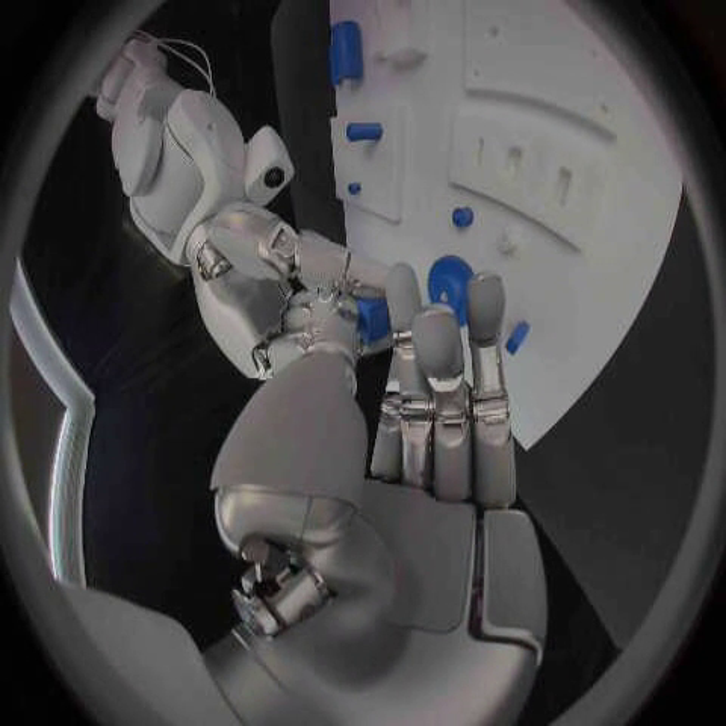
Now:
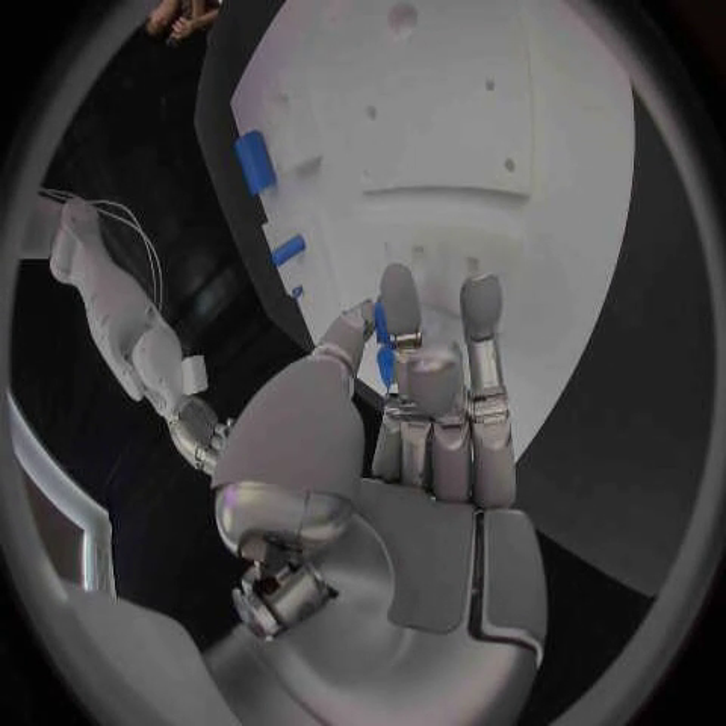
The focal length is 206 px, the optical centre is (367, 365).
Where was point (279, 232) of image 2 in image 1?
[351, 123]
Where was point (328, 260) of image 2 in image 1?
[403, 156]
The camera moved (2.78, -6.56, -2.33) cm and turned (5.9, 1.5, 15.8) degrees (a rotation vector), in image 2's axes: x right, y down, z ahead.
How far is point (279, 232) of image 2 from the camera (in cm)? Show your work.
Match in image 1: (351, 123)
Lens distortion: too large to triangulate
Depth ≈ 23.1 cm
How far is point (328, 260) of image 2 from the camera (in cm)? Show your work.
Match in image 1: (403, 156)
Lens distortion: too large to triangulate
Depth ≈ 20.7 cm
